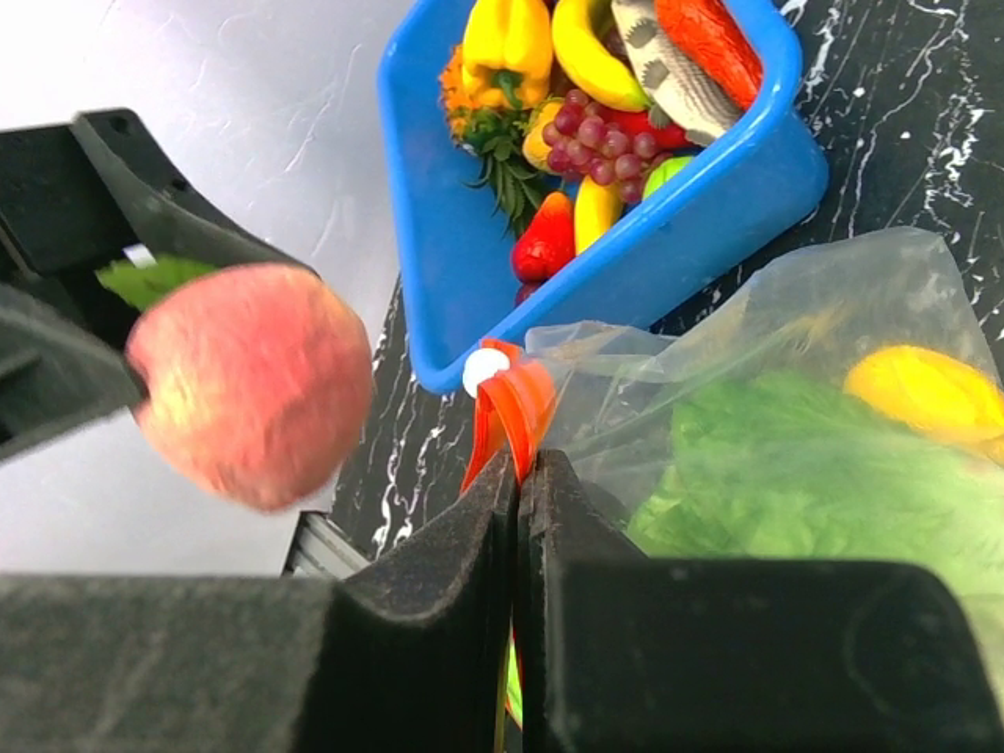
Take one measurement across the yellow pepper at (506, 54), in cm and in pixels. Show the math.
Physical size ≈ 6.8 cm
Endpoints: (463, 54), (552, 54)
Apparent size = 552 − 463 = 89 px
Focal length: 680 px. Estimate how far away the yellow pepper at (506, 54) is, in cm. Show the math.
Distance from the camera = focal length × physical size ÷ apparent size = 680 × 6.8 ÷ 89 = 52.0 cm
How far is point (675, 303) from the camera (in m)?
0.47
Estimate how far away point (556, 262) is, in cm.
52.5
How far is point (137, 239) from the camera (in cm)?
26.2
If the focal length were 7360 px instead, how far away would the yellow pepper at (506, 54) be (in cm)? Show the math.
Distance from the camera = focal length × physical size ÷ apparent size = 7360 × 6.8 ÷ 89 = 562.3 cm
